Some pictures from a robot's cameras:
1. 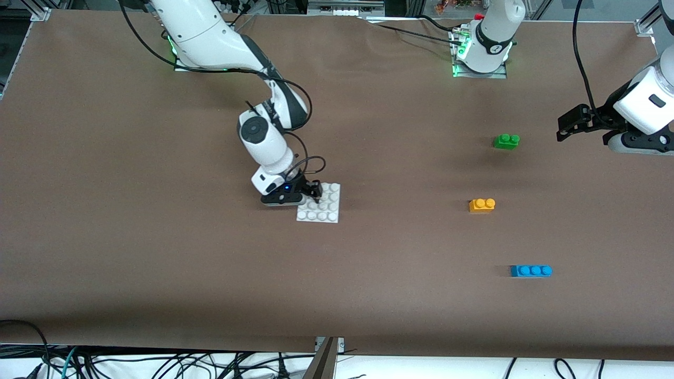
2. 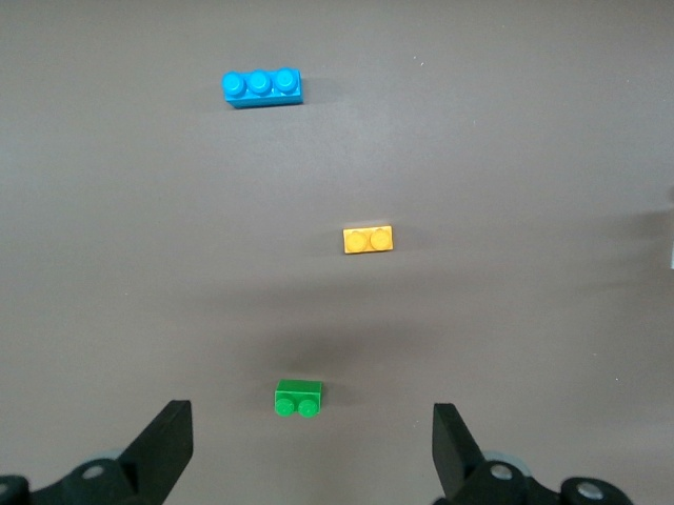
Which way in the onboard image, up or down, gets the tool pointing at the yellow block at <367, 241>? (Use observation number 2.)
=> Up
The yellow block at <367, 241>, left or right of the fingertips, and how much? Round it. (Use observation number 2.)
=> Right: 0.05 m
